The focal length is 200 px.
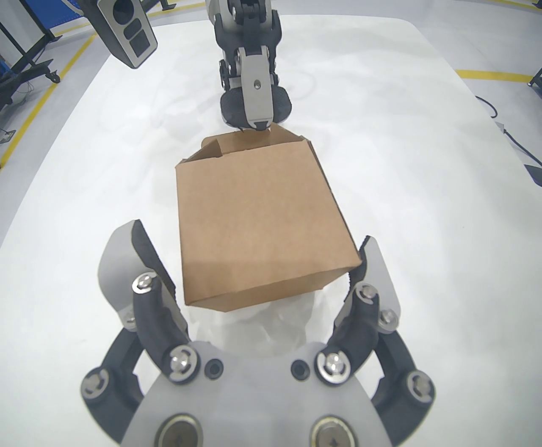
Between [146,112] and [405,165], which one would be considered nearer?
[405,165]

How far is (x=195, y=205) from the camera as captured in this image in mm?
108

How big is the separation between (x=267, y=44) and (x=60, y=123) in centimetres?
193.6

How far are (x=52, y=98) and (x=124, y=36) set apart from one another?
2278mm

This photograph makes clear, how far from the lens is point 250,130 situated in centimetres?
17.0

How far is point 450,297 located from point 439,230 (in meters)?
0.061

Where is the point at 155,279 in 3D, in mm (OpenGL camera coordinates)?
(-41, -21, -79)

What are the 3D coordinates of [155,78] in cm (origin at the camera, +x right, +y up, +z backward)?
(-16.2, 23.3, -30.5)

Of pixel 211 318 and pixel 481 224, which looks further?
pixel 481 224

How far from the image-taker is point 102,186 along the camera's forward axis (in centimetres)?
22.0

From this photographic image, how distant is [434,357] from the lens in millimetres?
136

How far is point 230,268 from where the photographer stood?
91mm

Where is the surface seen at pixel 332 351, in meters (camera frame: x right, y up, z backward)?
(0.022, -0.038, -0.061)

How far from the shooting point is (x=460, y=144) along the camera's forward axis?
22.1 cm

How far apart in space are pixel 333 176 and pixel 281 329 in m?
0.154

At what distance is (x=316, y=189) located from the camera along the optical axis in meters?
0.105

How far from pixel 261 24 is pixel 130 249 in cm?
16.7

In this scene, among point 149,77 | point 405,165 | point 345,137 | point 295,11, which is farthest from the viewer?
point 295,11

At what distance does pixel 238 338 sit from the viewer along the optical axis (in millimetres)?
149

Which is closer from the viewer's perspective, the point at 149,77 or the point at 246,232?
the point at 246,232

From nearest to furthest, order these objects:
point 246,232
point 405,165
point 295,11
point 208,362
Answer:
point 208,362, point 246,232, point 405,165, point 295,11

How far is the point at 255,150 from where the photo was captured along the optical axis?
4.69 inches

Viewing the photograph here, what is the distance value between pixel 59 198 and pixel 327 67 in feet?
1.302
